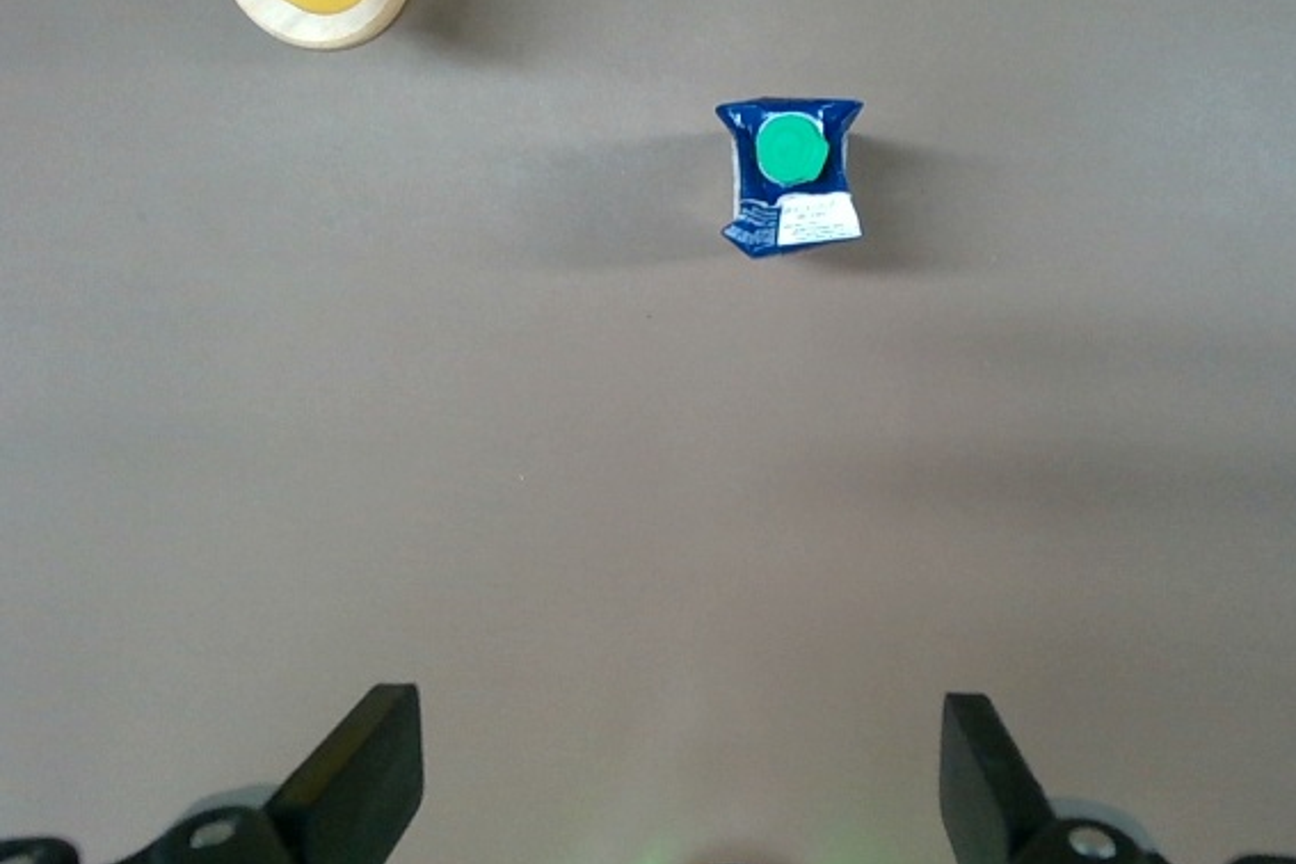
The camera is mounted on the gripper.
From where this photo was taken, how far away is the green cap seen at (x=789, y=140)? about 40.3 cm
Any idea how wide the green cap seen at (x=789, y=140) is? about 3.1 cm
